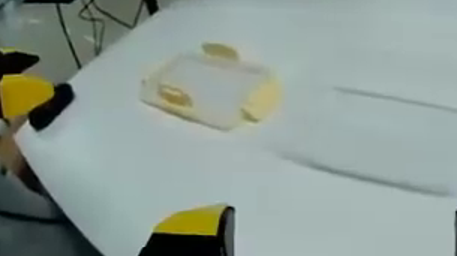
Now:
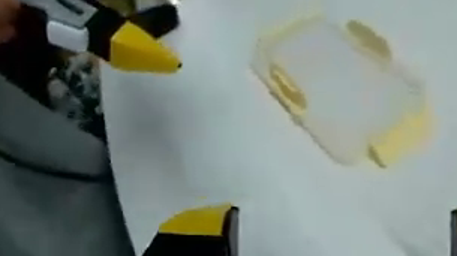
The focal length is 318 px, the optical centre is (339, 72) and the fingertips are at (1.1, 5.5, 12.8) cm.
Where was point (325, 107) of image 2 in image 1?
[205, 103]
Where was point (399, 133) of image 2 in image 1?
[260, 96]
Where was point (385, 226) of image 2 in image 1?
[272, 153]
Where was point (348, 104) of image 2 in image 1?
[220, 95]
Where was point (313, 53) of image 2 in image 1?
[185, 76]
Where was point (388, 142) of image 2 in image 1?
[255, 103]
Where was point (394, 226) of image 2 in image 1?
[278, 150]
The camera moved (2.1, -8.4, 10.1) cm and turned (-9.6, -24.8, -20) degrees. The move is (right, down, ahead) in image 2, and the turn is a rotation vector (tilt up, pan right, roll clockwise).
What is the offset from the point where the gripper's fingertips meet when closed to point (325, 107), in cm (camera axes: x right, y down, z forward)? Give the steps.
In image 1: (205, 103)
Lens distortion: noticeable, but triangulation still works here
Without the rotation = (205, 103) rotated by (9.6, 24.8, 20) degrees = (354, 28)
Parallax in y = 28 - 107 = -79 px
Pixels from centre = 28 - 72 = -44 px
Depth = (focal length × move down - pixels from centre × move ahead) / parallax = (318 × (-8.4) - (-44) × 10.1) / (-79) = (-2671.2 - (-444.4)) / (-79) = -2226.8 / (-79) = 28.2 cm
Right of the camera = (x - centre x) × depth / focal length = (325 - 339) × 28.2 / 318 = -1.2 cm
Down from the camera = (y - centre y) × depth / focal length = (107 - 72) × 28.2 / 318 = 3.1 cm
From the fingertips = (right, down, depth) - fingertips = (-1.2, 3.1, 28.2) - (1.1, 5.5, 12.8) = (-2.3, -2.4, 15.4) cm
Between the fingers? no
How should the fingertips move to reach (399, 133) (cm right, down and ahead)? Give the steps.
In image 1: (260, 96)
Lens distortion: small
Without the rotation = (260, 96) rotated by (9.6, 24.8, 20) degrees = (403, 39)
Parallax in y = 39 - 133 = -94 px
Pixels from centre = 39 - 72 = -33 px
Depth = (focal length × move down - pixels from centre × move ahead) / parallax = (318 × (-8.4) - (-33) × 10.1) / (-94) = (-2671.2 - (-333.3)) / (-94) = -2337.9 / (-94) = 24.9 cm
Right of the camera ≈ 4.8 cm
Down from the camera ≈ 4.9 cm
From the fingertips = (right, down, depth) - fingertips = (4.8, 4.9, 24.9) - (1.1, 5.5, 12.8) = (3.7, -0.6, 12.1) cm
Between the fingers? no
